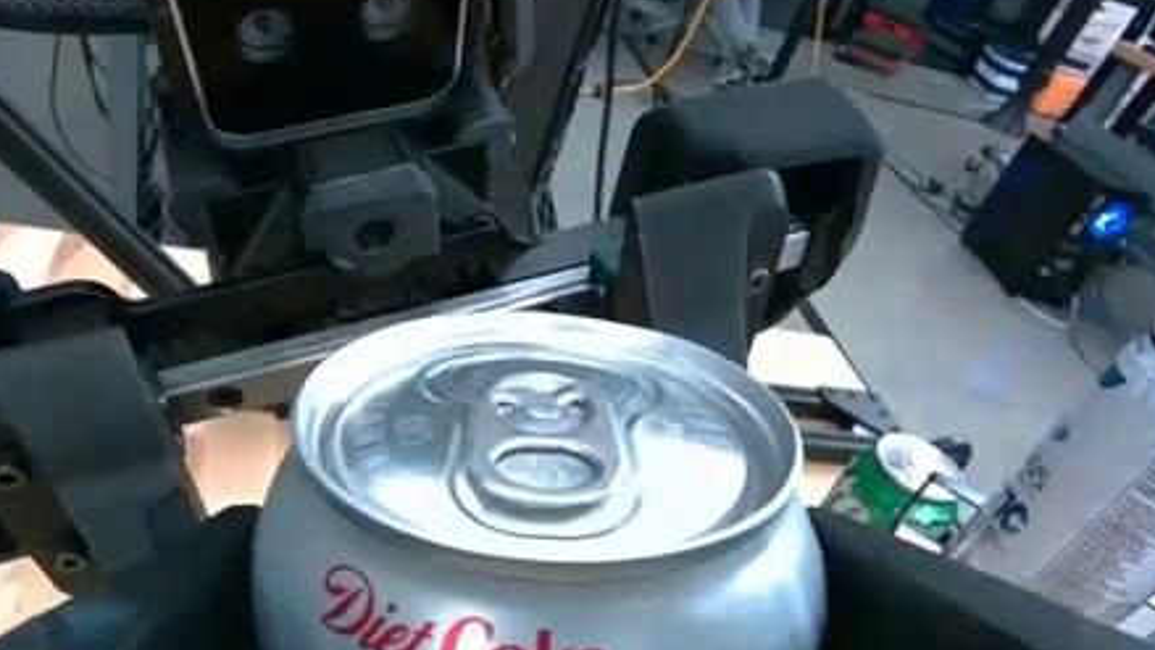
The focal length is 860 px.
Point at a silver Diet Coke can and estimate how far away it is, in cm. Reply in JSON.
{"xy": [538, 627], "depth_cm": 7.5}
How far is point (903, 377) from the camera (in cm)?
240.7
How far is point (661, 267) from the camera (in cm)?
13.6
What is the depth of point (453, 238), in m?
0.148
